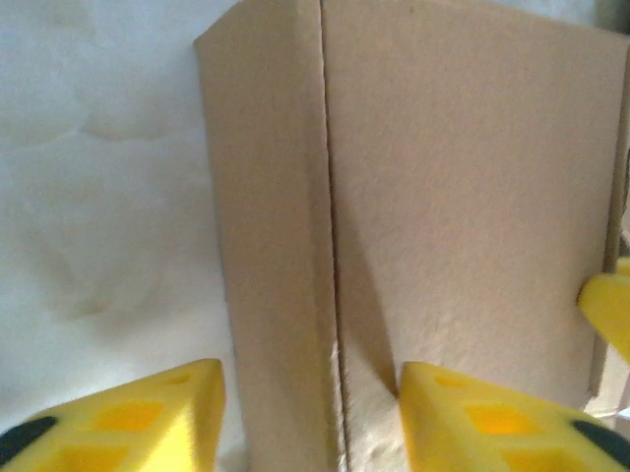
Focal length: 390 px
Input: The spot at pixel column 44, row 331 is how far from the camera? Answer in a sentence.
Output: The camera sees the spot at pixel column 44, row 331 at a depth of 92 millimetres.
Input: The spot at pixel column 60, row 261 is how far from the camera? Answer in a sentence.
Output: The camera sees the spot at pixel column 60, row 261 at a depth of 92 millimetres.
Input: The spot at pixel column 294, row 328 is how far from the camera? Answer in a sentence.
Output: The camera sees the spot at pixel column 294, row 328 at a depth of 87 millimetres.
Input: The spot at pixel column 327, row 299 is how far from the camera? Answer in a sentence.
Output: The camera sees the spot at pixel column 327, row 299 at a depth of 80 millimetres.
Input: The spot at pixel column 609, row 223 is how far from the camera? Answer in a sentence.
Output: The camera sees the spot at pixel column 609, row 223 at a depth of 154 millimetres.
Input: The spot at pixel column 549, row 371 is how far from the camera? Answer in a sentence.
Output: The camera sees the spot at pixel column 549, row 371 at a depth of 145 millimetres.
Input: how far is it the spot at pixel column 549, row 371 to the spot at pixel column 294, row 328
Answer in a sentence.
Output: In the real scene, the spot at pixel column 549, row 371 and the spot at pixel column 294, row 328 are separated by 115 millimetres, point to point.
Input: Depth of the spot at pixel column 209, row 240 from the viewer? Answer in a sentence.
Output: The picture puts the spot at pixel column 209, row 240 at a depth of 113 millimetres.
